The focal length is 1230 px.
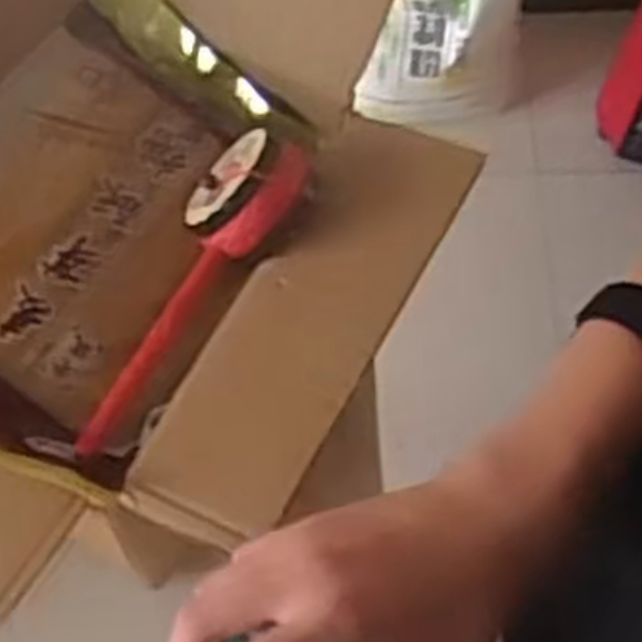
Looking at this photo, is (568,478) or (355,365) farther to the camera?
(355,365)

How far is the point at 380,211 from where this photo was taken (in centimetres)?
62.9

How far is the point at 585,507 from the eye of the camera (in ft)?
1.558

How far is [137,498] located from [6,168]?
0.195 meters

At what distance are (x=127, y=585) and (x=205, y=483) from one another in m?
0.194

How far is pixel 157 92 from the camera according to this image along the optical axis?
68.7 centimetres

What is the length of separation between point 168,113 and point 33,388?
17.6 centimetres

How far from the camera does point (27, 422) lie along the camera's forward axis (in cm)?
59.8

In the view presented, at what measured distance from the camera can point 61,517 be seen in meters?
0.558

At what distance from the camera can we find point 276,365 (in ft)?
1.960

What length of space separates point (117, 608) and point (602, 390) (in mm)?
361

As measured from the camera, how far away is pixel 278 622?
440mm

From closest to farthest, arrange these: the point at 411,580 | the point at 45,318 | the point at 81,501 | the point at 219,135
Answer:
the point at 411,580, the point at 81,501, the point at 45,318, the point at 219,135

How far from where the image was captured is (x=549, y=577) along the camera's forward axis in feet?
1.523

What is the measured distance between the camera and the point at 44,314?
2.028 feet

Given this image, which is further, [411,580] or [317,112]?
[317,112]

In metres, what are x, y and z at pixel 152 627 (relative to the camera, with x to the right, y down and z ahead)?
(-0.101, 0.184, 0.723)

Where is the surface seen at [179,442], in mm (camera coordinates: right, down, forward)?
(-67, 57, 574)

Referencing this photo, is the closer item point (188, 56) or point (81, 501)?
point (81, 501)

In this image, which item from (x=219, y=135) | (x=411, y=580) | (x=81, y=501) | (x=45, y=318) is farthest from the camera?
(x=219, y=135)

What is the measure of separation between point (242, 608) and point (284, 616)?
0.63 inches

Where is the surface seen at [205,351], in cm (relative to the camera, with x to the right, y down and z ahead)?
(-5.7, 1.5, 60.9)

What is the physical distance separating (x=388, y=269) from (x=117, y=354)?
144 mm
